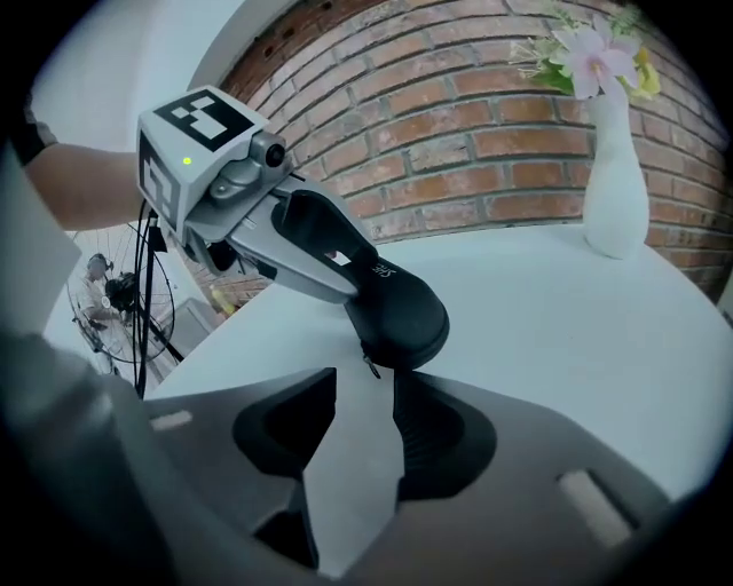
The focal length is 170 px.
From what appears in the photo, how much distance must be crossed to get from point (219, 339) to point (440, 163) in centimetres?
54.2

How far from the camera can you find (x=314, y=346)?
18.4 centimetres

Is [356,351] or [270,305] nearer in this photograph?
[356,351]

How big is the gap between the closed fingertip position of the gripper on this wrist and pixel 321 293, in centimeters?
5.7

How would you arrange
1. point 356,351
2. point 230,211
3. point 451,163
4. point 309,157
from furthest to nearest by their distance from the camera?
point 309,157 → point 451,163 → point 356,351 → point 230,211

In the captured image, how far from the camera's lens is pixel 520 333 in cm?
11.1

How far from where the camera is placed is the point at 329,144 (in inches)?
12.53

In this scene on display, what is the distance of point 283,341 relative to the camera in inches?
8.22

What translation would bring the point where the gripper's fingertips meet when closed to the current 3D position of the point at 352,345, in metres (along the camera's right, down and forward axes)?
(-0.008, 0.004, 0.061)

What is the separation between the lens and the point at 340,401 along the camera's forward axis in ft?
0.393

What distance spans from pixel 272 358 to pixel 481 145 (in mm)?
461

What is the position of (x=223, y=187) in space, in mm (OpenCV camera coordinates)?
(-89, -63, 81)

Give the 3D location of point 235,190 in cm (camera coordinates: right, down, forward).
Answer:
(-8.3, -6.1, 8.5)

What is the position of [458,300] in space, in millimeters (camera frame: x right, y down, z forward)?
(97, 13, 171)

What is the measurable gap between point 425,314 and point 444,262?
0.550 ft

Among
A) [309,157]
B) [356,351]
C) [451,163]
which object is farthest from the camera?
[309,157]

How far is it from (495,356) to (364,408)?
0.103 m

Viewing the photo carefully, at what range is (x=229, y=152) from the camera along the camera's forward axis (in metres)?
0.078

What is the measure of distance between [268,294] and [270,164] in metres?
0.341

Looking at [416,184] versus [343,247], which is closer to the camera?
[343,247]

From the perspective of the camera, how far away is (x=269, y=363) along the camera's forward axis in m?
0.180

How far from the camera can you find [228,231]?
0.084 m

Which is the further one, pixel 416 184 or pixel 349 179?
pixel 349 179

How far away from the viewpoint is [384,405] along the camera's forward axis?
10.7cm

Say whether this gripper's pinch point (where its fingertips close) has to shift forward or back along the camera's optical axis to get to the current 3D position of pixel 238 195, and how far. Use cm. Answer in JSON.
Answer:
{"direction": "back", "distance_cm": 1.8}

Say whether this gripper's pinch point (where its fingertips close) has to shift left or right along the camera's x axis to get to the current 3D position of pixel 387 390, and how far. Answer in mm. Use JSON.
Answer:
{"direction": "right", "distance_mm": 22}

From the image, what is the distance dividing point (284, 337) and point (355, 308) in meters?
0.145
